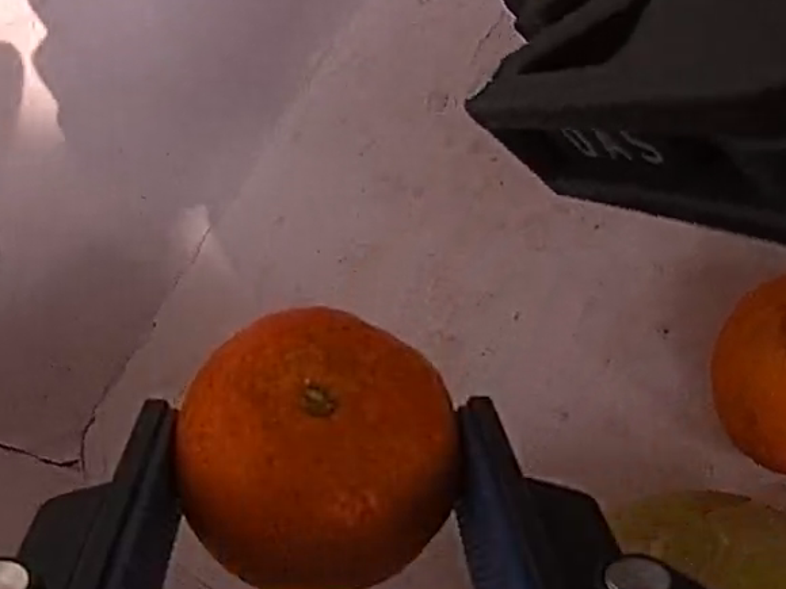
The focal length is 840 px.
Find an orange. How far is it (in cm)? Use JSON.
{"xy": [313, 431], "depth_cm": 10.2}
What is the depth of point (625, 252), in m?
0.180
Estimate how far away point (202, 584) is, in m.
0.184
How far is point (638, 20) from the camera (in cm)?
7.4
